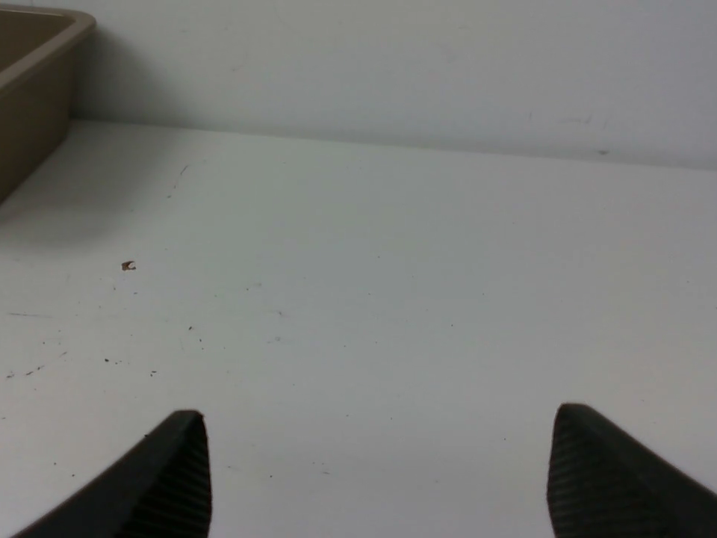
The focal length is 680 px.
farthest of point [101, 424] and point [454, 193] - Point [454, 193]
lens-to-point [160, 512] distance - 92 millimeters
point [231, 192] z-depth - 495 millimeters
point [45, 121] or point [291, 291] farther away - Point [45, 121]
